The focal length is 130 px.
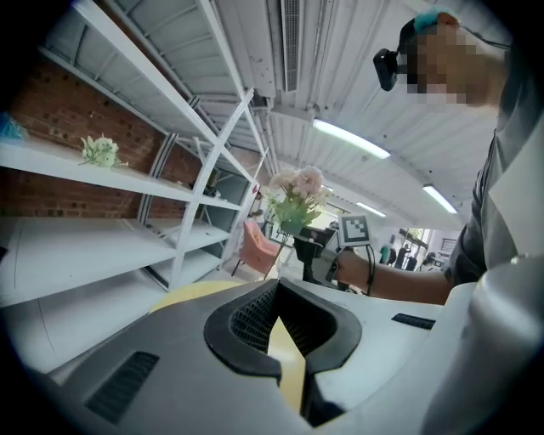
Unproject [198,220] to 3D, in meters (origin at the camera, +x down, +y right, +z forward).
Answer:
(0.059, -1.137, 1.754)

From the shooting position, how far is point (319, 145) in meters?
2.545

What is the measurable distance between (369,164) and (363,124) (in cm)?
112.4

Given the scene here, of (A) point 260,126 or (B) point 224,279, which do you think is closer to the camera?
(B) point 224,279

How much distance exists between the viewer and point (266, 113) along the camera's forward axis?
1.708m

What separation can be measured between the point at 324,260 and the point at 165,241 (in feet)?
3.646

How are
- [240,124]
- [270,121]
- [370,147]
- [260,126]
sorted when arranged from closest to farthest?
[240,124] < [370,147] < [260,126] < [270,121]

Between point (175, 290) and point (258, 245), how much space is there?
1.428m

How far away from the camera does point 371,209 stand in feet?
12.085

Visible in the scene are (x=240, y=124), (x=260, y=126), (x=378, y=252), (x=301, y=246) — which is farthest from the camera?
(x=378, y=252)

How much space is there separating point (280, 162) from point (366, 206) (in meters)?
3.168

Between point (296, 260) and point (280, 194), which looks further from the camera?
point (296, 260)

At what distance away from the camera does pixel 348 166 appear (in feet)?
9.217

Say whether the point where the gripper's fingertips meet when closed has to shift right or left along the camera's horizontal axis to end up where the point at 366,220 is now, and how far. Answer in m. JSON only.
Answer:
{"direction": "right", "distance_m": 0.175}

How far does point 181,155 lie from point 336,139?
255.4 centimetres

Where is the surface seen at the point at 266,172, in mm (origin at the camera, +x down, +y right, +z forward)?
(-1649, -308, 4602)

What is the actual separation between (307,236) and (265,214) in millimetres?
2399

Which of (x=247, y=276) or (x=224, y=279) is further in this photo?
(x=247, y=276)

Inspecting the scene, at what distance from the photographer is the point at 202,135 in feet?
2.224

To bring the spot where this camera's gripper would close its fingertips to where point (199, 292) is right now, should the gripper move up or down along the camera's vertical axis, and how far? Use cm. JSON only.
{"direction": "down", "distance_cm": 25.1}

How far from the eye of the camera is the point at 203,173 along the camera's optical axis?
79.4 centimetres

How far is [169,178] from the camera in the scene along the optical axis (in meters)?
1.111

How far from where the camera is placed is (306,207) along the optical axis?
30.0cm

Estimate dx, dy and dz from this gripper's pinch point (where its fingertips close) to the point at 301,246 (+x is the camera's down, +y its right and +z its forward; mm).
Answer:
(21, 57, 198)

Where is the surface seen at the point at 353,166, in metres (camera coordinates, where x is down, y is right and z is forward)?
(-1.195, 1.882, 2.706)

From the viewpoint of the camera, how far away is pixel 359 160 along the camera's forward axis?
2.361 m

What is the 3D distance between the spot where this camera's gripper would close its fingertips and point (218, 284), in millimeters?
566
